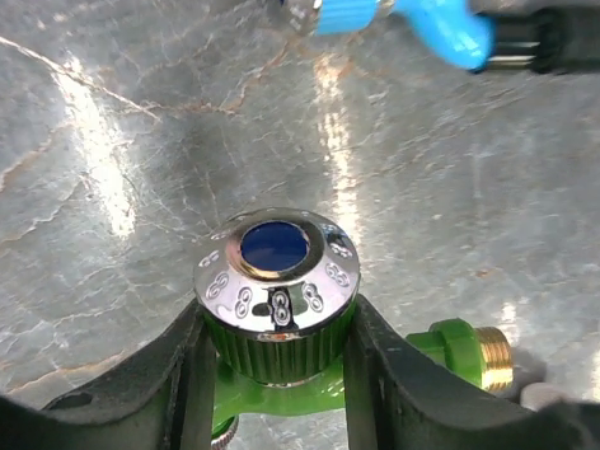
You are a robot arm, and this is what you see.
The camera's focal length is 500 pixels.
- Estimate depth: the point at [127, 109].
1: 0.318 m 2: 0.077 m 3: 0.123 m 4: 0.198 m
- 4
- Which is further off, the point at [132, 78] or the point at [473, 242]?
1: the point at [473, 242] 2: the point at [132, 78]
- 1
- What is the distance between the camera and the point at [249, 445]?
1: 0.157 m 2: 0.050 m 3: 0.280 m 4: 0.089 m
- 3
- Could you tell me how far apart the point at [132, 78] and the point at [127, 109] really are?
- 0.013 m
